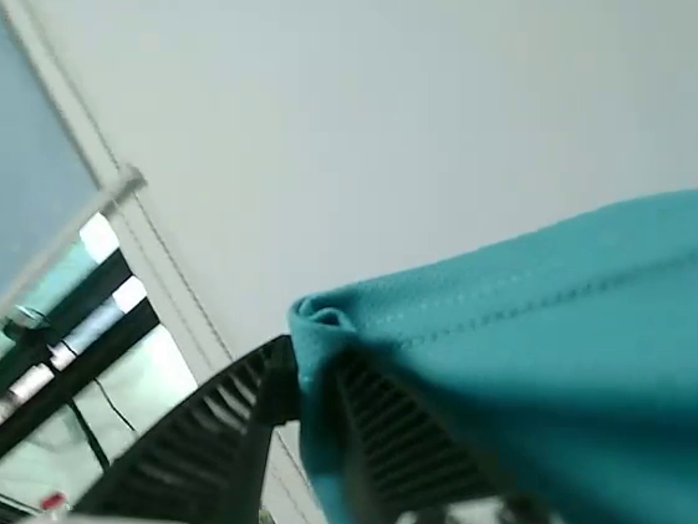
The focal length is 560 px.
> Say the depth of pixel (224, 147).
36.7 centimeters
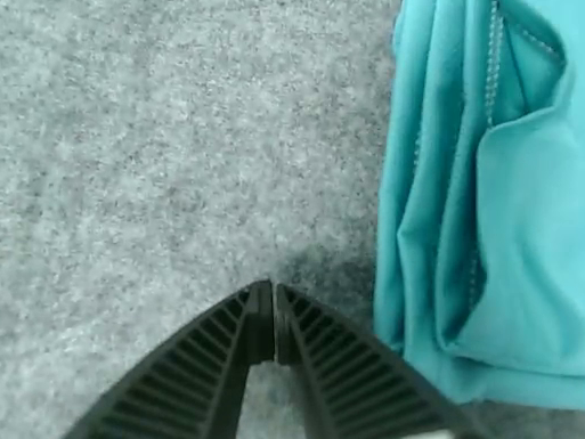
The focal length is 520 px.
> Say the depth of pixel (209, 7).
15.7 centimeters
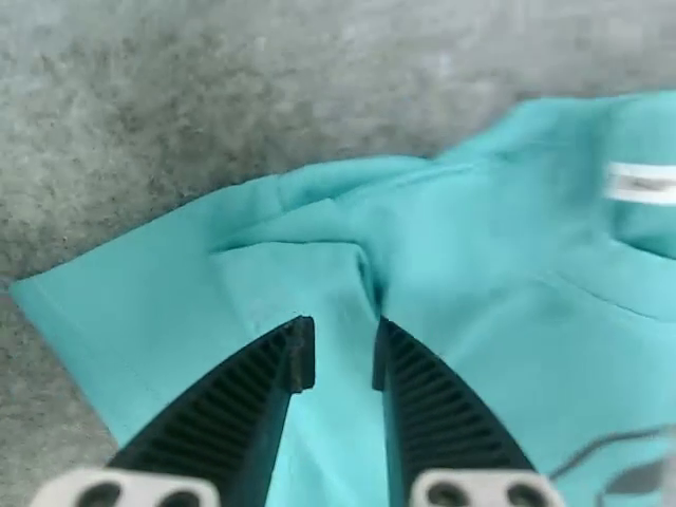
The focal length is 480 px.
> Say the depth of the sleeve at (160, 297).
17.2 centimeters
